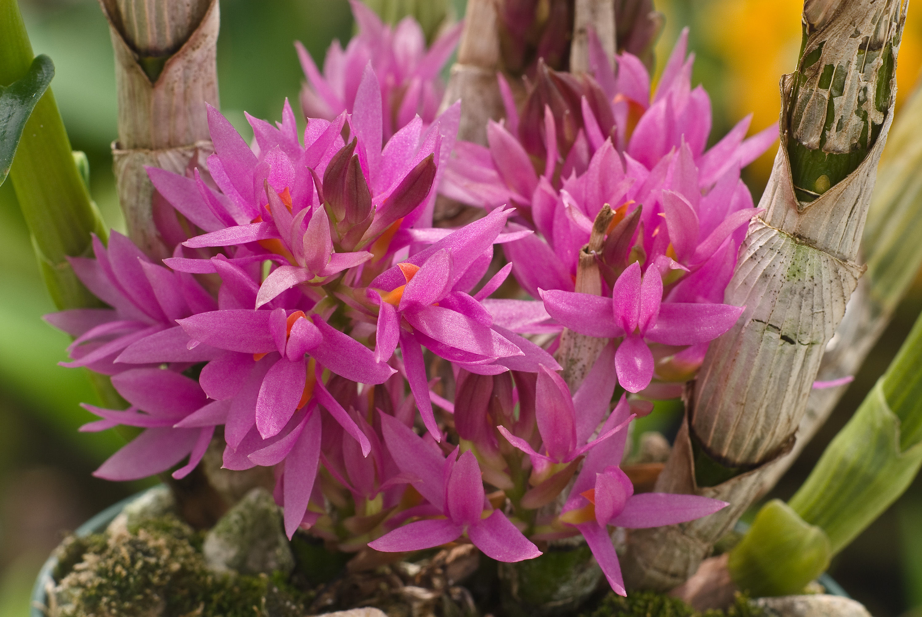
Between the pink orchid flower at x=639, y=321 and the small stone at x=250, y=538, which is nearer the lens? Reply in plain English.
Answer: Between the small stone at x=250, y=538 and the pink orchid flower at x=639, y=321, the lens is nearest to the pink orchid flower.
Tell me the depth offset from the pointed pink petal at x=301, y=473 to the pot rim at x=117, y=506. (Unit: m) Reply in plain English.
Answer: The extra depth of the pot rim at x=117, y=506 over the pointed pink petal at x=301, y=473 is 0.068 m.
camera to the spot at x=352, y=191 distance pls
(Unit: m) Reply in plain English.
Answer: The camera is separated from the spot at x=352, y=191 by 0.133 m.
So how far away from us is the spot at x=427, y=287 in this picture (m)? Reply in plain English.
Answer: The estimated depth of the spot at x=427, y=287 from the camera is 0.131 m.
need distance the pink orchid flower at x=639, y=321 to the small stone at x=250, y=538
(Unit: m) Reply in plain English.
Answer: The 3D distance between the pink orchid flower at x=639, y=321 and the small stone at x=250, y=538 comes to 0.080 m.
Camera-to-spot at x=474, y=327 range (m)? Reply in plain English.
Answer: In this image, the depth of the spot at x=474, y=327 is roughly 0.132 m.
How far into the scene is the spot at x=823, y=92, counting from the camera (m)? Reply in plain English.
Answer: Relative to the camera, the spot at x=823, y=92 sits at a depth of 0.141 m.
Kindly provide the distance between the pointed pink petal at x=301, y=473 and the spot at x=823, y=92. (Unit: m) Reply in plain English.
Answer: Taking depth into account, the pointed pink petal at x=301, y=473 and the spot at x=823, y=92 are 0.077 m apart.
